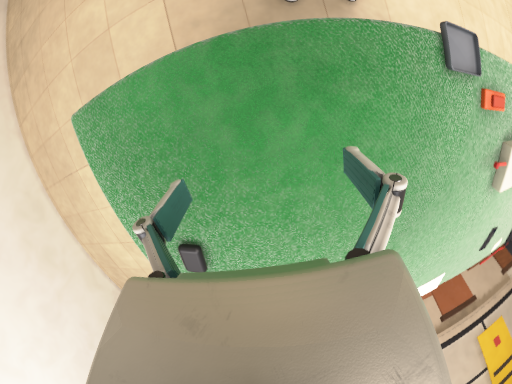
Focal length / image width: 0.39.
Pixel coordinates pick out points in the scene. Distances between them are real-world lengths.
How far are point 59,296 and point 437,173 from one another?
9.670 ft

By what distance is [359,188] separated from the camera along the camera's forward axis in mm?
134

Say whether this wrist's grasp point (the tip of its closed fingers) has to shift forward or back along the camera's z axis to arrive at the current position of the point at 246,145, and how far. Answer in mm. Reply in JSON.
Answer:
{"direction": "forward", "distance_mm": 139}

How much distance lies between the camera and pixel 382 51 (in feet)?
0.696

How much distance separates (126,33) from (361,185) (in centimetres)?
134.6

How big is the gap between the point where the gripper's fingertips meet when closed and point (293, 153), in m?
0.161

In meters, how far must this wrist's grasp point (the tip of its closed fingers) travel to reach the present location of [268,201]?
0.197

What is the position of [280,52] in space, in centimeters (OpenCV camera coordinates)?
(3.5, -19.9, 23.3)

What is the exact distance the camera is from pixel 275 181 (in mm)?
343

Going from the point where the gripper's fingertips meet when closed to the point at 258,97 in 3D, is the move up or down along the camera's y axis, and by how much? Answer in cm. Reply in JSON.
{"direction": "up", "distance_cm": 12.4}

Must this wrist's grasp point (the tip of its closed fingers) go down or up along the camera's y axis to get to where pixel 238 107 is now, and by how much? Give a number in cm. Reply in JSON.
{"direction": "up", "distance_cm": 11.2}

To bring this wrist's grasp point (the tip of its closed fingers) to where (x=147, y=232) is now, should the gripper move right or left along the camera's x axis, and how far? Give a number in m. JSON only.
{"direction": "left", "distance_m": 0.077}

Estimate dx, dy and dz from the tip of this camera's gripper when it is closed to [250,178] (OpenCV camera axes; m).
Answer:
(-0.015, -0.008, 0.170)

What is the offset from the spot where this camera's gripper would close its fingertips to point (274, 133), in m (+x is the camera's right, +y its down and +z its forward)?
(0.023, -0.076, 0.127)

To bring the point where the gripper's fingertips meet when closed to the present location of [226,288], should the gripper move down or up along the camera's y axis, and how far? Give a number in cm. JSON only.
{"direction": "down", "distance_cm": 4.3}

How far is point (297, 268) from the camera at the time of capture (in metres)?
0.057

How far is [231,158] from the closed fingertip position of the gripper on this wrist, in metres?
0.164

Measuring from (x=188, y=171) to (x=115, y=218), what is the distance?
1.559m

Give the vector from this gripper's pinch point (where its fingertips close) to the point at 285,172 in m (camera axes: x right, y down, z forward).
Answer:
(0.044, -0.018, 0.162)

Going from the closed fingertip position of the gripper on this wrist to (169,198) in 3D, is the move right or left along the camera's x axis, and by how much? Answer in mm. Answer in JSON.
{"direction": "left", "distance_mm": 75}
